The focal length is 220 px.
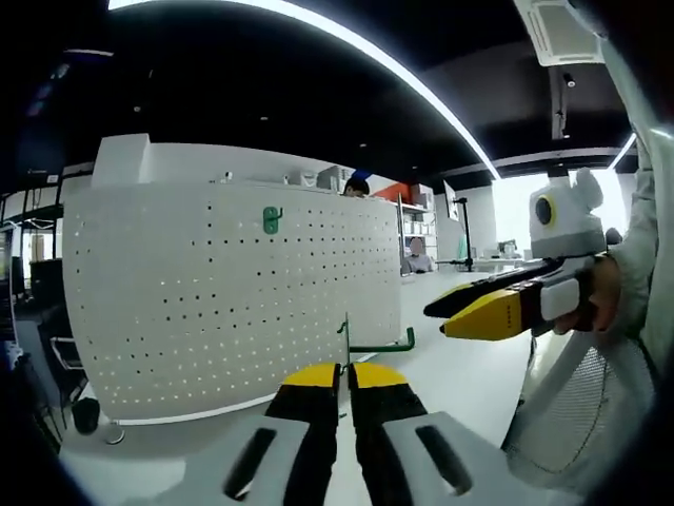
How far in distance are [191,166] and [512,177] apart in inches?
253.03

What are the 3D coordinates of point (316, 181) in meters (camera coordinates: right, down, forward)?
(-0.345, -1.045, 2.937)

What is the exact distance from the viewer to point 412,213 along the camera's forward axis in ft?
14.426

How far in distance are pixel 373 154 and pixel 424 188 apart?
180.2cm

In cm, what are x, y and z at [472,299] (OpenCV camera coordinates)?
(11.0, 3.5, 16.2)

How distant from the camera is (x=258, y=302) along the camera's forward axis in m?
0.332

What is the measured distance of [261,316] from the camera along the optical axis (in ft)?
1.097

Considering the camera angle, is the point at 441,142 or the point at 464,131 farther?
the point at 441,142

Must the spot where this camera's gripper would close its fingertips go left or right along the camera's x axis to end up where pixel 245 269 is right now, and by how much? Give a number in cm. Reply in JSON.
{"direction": "left", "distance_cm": 14.4}

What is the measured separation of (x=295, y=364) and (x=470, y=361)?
0.373 meters

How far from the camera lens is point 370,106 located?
2423 mm

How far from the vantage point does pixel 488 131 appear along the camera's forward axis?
2772mm

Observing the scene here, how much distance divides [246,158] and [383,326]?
2.971 m

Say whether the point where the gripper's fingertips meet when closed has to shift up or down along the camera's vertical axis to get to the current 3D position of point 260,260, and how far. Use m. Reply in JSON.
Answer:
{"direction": "up", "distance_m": 0.046}

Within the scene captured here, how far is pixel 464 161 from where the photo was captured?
4061 millimetres

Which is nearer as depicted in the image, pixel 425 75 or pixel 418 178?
pixel 425 75

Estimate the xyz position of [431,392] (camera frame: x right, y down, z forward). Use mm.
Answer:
(159, 238, 319)

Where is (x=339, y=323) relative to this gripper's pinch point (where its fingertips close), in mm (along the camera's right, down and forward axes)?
(-1, 81, 315)

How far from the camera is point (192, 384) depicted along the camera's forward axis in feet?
0.810

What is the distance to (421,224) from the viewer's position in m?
4.370

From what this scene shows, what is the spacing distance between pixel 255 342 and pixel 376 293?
296mm

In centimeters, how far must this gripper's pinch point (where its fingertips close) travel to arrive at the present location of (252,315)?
24.6

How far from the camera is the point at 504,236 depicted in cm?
424.5

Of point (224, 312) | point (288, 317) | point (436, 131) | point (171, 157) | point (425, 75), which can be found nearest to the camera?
point (224, 312)

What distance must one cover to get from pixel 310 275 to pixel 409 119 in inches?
129.09

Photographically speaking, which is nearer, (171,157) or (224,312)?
(224,312)

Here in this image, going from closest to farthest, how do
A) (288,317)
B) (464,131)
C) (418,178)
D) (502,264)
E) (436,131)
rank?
(288,317) < (464,131) < (502,264) < (436,131) < (418,178)
